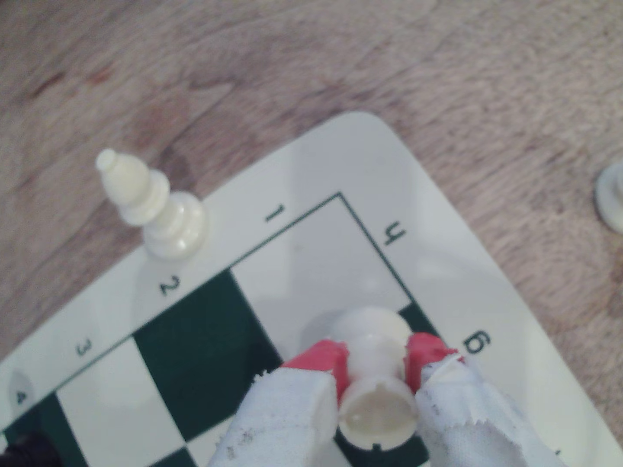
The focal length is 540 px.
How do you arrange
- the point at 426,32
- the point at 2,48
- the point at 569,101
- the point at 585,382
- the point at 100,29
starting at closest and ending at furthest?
the point at 585,382
the point at 569,101
the point at 426,32
the point at 100,29
the point at 2,48

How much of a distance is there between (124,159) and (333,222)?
0.061m

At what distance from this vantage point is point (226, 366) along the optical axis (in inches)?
5.55

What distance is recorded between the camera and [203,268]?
0.501ft

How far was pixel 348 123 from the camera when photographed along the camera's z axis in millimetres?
159

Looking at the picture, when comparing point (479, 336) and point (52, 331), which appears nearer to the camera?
point (479, 336)

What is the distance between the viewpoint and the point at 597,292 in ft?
0.414

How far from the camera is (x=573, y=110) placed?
0.478ft

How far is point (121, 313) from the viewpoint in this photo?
0.154m

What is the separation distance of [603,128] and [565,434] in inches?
3.66

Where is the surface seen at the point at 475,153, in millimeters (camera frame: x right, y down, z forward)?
(47, -23, 148)

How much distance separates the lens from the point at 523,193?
0.461 ft

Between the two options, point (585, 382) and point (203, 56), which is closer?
point (585, 382)

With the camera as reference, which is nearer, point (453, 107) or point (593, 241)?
point (593, 241)

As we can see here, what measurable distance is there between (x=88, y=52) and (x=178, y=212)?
0.371ft

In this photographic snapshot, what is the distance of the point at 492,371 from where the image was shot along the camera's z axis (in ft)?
0.410

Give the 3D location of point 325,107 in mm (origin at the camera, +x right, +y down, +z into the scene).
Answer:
(4, -40, 164)

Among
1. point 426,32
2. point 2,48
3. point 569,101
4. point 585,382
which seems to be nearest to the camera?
point 585,382

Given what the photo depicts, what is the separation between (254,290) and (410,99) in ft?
0.244

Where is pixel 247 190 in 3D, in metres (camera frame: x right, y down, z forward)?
(-0.019, -0.013, 0.158)

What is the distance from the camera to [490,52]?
0.523 ft

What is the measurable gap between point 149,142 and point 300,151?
0.186ft

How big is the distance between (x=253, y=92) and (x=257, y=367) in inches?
3.54
